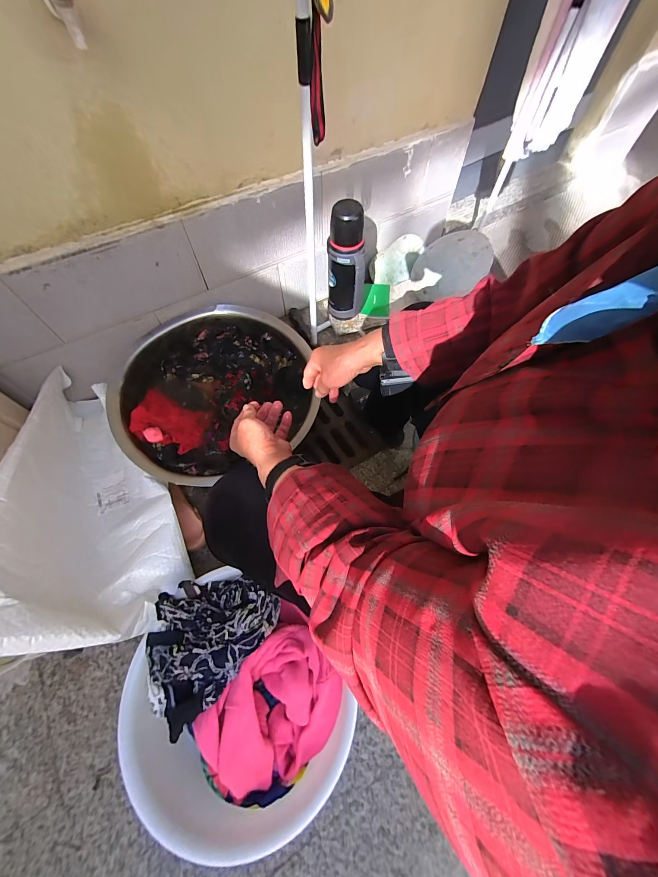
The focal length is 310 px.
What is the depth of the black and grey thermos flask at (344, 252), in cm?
98.8
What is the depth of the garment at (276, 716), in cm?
57.7
